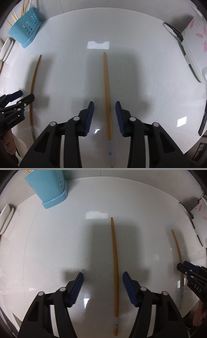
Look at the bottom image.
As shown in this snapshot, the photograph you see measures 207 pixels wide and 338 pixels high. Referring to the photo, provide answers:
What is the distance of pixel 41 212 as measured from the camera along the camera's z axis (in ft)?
0.56
